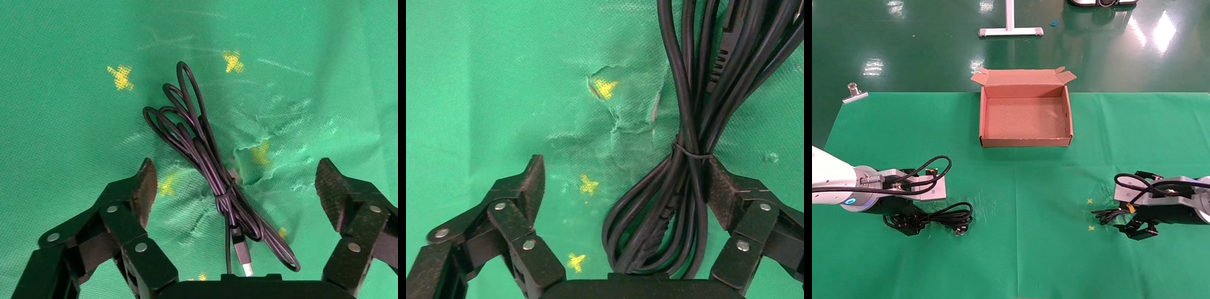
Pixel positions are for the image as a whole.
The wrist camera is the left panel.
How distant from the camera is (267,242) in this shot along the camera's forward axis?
0.555 ft

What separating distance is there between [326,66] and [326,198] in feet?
0.295

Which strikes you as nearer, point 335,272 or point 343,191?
point 335,272

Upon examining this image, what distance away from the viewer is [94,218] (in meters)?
0.105

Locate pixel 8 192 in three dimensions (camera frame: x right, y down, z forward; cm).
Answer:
(-10.3, 2.3, 15.3)

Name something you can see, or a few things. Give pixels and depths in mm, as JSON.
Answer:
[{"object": "USB plug", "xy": [242, 250], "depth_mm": 165}]

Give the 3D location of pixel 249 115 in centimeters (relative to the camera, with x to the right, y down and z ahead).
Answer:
(3.2, -2.1, 16.8)

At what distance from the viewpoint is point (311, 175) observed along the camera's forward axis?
7.05 inches

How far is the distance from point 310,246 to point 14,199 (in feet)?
0.612

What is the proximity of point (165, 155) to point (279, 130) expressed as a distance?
7.4cm

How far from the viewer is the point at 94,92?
0.154 metres

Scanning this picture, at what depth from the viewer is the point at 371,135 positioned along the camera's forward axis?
184 mm

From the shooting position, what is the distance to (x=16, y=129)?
15.0cm

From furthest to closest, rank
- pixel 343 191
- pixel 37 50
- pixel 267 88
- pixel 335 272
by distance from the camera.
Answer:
1. pixel 267 88
2. pixel 37 50
3. pixel 343 191
4. pixel 335 272

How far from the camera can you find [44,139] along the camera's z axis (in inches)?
6.00

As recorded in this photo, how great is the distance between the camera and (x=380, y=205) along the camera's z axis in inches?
3.88

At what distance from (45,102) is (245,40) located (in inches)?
4.65

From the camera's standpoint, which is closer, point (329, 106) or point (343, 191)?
point (343, 191)
